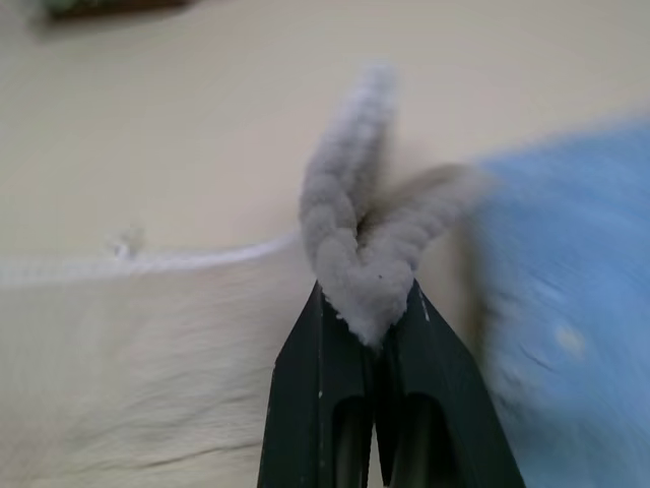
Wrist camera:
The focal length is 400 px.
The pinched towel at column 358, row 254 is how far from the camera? 77 millimetres
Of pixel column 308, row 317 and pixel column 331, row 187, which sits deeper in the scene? pixel column 331, row 187
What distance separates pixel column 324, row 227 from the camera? 80 millimetres
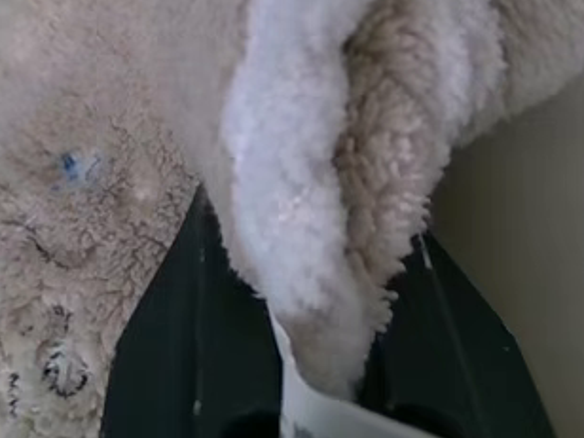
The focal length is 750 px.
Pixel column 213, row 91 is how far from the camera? 65 millimetres
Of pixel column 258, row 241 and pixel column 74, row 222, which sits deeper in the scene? pixel column 74, row 222
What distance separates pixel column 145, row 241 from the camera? 96 millimetres
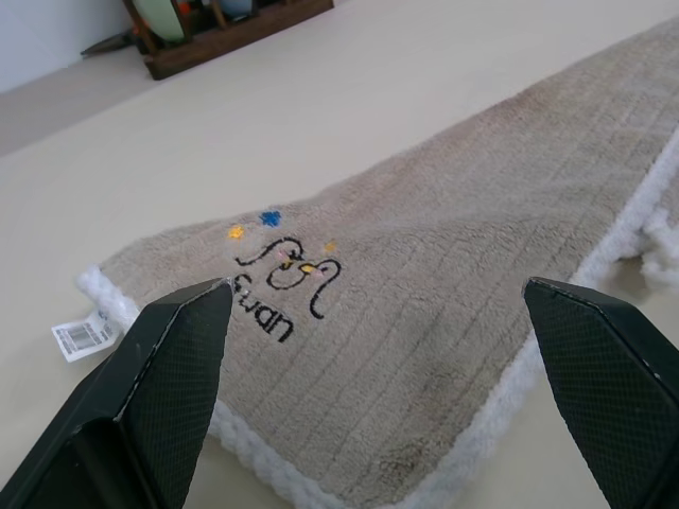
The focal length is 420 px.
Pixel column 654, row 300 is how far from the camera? 147 millimetres
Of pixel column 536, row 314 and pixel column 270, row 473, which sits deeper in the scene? pixel column 270, row 473
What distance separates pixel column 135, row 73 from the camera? 450 millimetres
